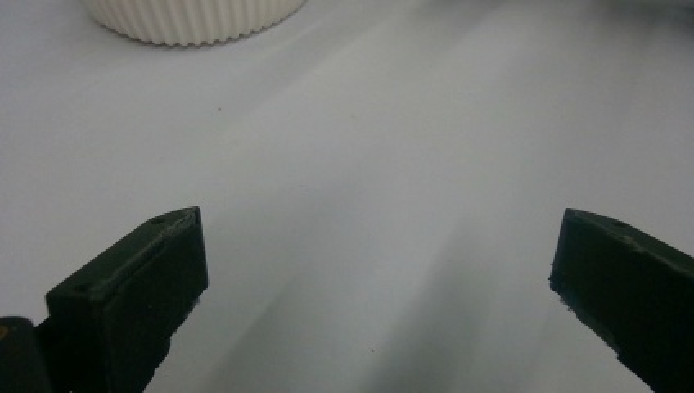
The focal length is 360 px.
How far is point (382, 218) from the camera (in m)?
0.15
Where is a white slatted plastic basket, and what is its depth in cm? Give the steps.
Location: (197, 18)
Edge pixels: (100, 22), (277, 22)
Size in the image = 277 − 100 = 177 px
Physical size ≈ 9.8 cm
Distance = focal length × physical size / size in the image = 360 × 9.8 / 177 = 19.9 cm
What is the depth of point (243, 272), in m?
0.13
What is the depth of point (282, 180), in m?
0.16
